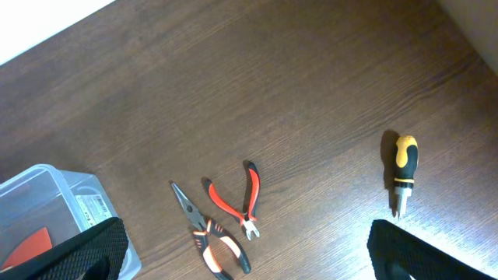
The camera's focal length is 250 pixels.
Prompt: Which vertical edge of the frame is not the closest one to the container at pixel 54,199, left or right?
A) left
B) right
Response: B)

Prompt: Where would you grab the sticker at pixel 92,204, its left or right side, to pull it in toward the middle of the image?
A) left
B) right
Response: B)

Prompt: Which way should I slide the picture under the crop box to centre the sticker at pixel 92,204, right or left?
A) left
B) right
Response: B)

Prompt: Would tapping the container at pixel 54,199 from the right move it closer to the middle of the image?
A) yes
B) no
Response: B)

